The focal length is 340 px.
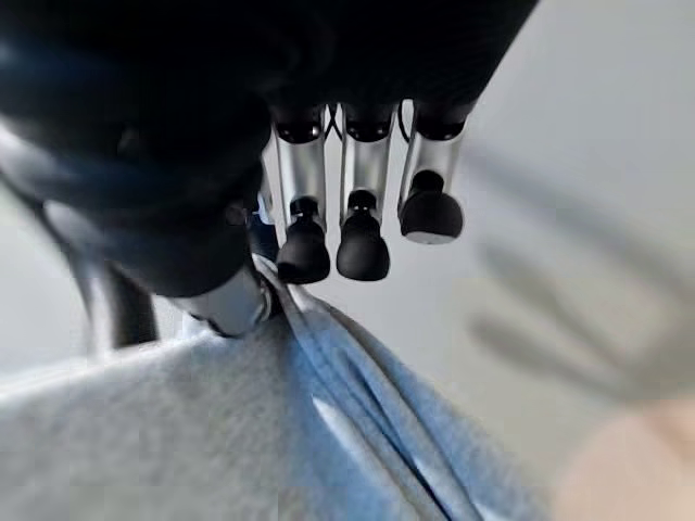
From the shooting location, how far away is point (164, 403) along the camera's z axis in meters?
0.093

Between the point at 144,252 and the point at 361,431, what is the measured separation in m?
0.072

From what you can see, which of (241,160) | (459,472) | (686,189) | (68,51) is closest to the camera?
(68,51)

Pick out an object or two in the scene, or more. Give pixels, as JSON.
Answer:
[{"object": "fabric", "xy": [164, 435]}]

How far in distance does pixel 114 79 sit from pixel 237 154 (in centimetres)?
2.0

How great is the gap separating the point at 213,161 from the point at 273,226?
0.090m

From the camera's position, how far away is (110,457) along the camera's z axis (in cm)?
8.3

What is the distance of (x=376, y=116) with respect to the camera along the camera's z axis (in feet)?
0.374

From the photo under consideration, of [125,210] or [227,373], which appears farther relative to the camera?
[227,373]

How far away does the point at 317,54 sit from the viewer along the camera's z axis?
0.056 metres

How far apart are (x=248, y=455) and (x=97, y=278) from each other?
0.136 meters

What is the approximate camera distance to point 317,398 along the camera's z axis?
10.2 centimetres

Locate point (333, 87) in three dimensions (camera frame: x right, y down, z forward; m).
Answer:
(0.001, -0.036, 0.066)

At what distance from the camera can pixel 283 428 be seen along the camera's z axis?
0.098m

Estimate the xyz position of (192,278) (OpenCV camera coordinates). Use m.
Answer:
(-0.033, 0.000, 0.081)

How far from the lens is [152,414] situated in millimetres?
91

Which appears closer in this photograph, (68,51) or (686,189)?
(68,51)

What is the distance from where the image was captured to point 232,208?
7.1cm
